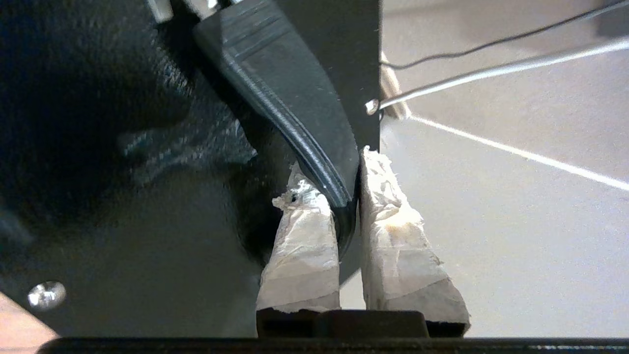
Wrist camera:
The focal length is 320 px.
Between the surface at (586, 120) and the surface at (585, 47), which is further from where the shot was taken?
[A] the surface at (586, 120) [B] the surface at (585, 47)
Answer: [A]
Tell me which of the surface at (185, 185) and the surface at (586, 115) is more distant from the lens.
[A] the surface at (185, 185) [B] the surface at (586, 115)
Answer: [B]
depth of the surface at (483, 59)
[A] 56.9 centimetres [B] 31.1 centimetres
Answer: [B]
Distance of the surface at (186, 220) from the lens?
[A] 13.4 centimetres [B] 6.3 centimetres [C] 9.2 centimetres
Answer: [A]
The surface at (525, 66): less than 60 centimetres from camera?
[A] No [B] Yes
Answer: [B]
